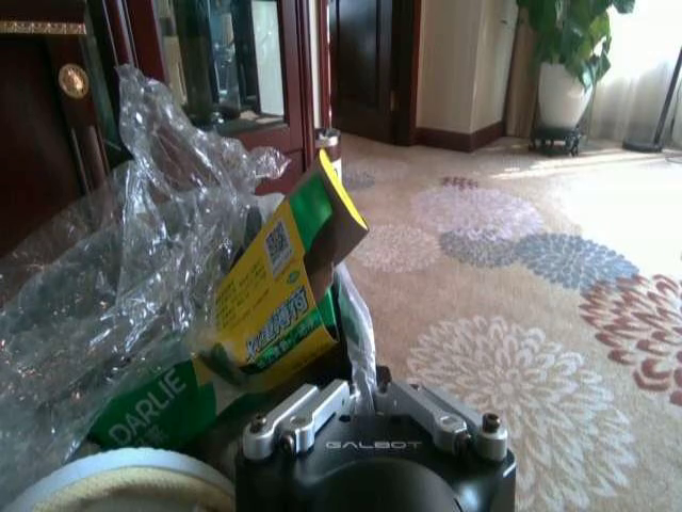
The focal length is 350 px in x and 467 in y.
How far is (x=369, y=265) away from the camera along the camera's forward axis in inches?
47.37

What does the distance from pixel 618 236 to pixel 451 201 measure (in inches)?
25.65

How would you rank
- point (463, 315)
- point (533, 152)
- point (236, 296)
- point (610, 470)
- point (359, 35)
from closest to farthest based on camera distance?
1. point (236, 296)
2. point (610, 470)
3. point (463, 315)
4. point (533, 152)
5. point (359, 35)

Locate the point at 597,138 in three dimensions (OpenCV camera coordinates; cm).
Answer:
(187.0, -68.9, 252.3)

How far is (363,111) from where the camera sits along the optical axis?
271.0 centimetres

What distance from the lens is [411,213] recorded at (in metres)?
1.543

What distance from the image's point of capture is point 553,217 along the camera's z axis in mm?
1466

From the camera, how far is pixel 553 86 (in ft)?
6.961

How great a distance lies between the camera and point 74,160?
2.123 feet

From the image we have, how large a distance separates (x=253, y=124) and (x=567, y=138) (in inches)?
81.41

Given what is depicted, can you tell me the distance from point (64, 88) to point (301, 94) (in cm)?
63.4

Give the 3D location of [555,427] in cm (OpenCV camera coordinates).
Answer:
(41.9, 24.3, 67.7)

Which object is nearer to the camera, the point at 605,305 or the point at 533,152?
the point at 605,305

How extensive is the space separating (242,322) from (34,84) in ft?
2.186

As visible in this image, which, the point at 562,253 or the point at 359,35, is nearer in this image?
the point at 562,253

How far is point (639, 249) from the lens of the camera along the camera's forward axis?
121.4cm

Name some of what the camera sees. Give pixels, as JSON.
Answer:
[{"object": "green-yellow wrapper", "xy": [279, 305]}]

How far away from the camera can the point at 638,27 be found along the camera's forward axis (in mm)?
2249
